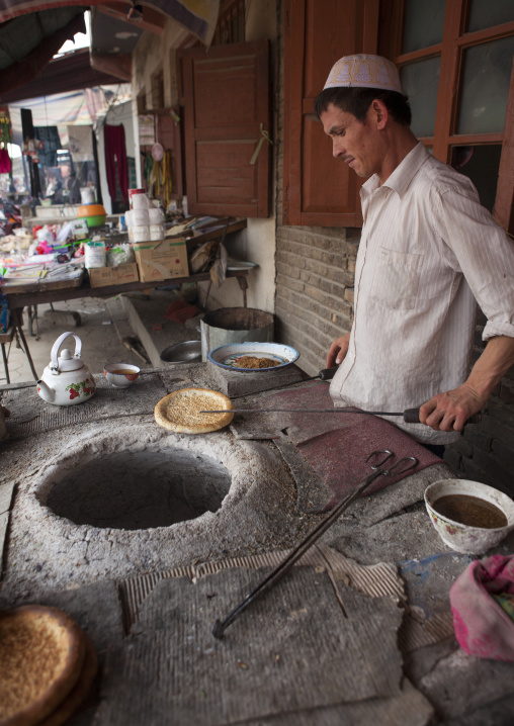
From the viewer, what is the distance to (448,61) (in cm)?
236

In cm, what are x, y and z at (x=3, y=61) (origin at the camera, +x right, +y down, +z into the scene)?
(-372, -443, 741)

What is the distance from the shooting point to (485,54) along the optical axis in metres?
2.23

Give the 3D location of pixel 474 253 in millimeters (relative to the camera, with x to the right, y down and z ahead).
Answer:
(675, -341, 1571)

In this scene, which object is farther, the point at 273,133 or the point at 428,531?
the point at 273,133

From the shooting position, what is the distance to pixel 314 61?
3029 mm

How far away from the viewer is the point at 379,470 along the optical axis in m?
1.81

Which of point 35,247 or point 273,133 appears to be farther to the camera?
point 35,247

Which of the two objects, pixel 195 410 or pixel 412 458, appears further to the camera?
pixel 195 410

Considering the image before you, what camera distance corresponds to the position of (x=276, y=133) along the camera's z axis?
4.41 metres

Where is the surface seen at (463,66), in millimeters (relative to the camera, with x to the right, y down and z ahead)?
(956, -1372, 2334)

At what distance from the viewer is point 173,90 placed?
7387mm

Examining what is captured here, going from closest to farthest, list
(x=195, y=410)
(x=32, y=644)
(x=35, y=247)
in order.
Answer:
(x=32, y=644), (x=195, y=410), (x=35, y=247)

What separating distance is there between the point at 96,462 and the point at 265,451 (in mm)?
782

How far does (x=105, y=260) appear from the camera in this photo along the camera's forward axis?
4.59 meters

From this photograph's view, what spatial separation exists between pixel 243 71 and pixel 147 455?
3553mm

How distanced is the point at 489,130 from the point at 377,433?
1.44m

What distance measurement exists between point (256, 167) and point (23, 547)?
12.4 feet

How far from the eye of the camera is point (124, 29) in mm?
8469

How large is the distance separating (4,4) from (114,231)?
3.61 m

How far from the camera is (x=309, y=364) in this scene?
4.36 metres

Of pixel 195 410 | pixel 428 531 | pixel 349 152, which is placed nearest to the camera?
pixel 428 531

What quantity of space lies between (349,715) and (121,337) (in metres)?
6.42
